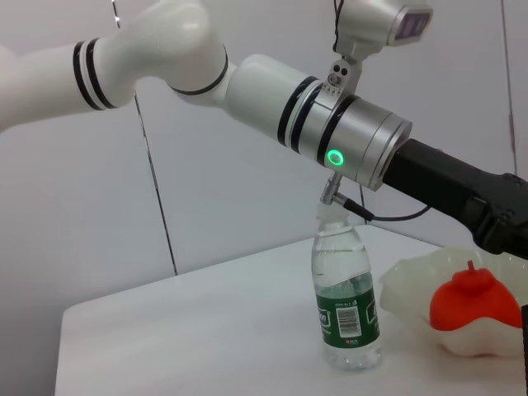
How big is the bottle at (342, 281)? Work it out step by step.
Real size ≈ 17.1 cm
Endpoints: (331, 204), (356, 369)
Size in pixels = √((356 - 331)² + (369 - 204)²) = 167 px
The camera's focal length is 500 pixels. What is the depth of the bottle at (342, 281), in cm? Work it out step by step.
Depth = focal length × real size / size in pixels = 500 × 17.1 / 167 = 51.2 cm
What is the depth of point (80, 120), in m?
0.850
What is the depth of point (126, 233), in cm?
90.1
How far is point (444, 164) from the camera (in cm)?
39.3
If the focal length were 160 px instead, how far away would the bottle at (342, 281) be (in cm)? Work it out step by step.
Depth = focal length × real size / size in pixels = 160 × 17.1 / 167 = 16.4 cm
